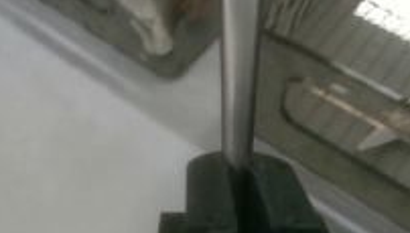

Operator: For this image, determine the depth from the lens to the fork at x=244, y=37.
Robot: 8.4 cm.
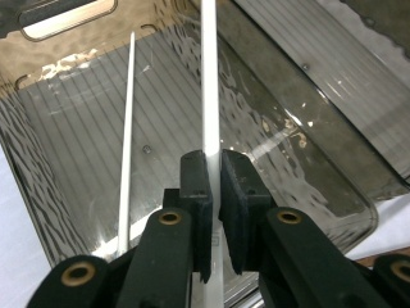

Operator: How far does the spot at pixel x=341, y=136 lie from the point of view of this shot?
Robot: 18.0 cm.
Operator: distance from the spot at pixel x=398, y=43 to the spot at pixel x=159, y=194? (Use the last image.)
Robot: 26.3 cm.
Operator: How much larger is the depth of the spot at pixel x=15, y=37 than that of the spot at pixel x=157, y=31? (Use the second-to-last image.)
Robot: 5.1 cm.
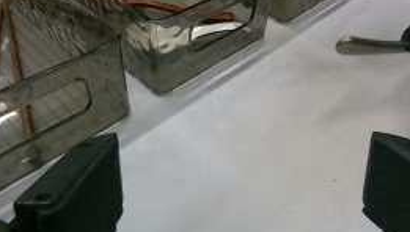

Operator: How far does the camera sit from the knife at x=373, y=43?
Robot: 28.8 cm.
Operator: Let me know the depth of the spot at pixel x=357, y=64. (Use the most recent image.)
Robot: 35.2 cm.
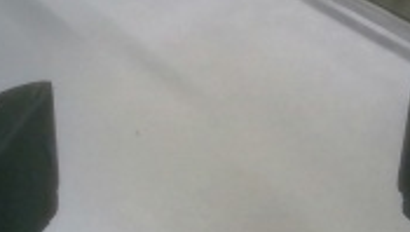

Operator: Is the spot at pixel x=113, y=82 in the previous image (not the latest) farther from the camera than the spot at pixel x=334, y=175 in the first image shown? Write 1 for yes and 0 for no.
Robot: 1
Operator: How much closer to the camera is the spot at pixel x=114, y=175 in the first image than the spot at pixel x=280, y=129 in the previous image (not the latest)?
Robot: 6.5 cm.
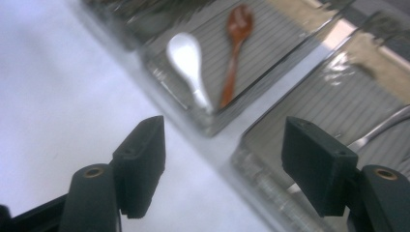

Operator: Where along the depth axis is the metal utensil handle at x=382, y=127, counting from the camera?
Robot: 27.7 cm.
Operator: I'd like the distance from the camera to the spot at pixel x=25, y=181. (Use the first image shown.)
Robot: 21.9 cm.
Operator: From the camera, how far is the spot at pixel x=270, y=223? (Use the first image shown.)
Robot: 7.2 cm.
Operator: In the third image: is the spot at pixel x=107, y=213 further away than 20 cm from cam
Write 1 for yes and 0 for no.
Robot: 0
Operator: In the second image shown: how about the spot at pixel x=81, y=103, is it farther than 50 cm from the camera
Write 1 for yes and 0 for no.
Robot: 0
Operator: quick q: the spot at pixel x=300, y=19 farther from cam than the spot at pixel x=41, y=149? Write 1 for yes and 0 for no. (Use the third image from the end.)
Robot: 1
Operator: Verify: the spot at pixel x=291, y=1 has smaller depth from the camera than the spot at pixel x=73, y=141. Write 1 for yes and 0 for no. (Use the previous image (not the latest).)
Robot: 0
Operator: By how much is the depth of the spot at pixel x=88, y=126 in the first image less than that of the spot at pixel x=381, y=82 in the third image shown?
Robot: 9.9 cm.
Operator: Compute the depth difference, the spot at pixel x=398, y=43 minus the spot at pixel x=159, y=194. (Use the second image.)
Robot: 5.5 cm.
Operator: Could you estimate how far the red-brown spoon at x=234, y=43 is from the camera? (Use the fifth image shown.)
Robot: 30.7 cm.
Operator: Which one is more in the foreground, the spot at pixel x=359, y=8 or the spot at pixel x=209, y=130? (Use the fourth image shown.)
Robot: The spot at pixel x=209, y=130.
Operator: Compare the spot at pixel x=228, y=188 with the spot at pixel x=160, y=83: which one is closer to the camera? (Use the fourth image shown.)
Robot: The spot at pixel x=228, y=188.
